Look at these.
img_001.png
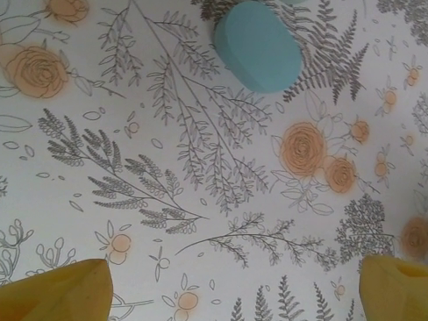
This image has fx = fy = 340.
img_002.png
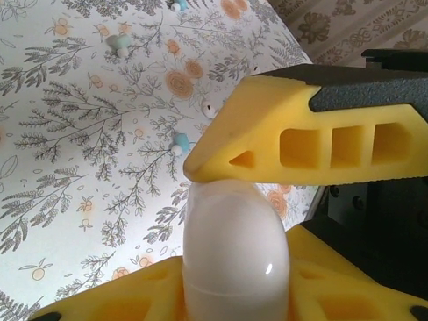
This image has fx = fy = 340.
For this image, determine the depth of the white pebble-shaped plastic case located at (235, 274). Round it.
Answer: 7cm.
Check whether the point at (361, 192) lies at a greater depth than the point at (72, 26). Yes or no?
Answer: No.
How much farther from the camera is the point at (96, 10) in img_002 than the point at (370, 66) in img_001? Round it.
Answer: 11cm.
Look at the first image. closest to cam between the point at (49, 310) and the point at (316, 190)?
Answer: The point at (49, 310).
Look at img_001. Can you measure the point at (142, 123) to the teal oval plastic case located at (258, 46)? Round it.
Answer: 8cm.
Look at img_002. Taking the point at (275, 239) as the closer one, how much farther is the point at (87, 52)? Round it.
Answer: 29cm.
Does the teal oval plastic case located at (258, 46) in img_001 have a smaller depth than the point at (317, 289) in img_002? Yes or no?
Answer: No.
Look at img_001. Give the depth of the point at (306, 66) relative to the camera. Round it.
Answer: 25cm.
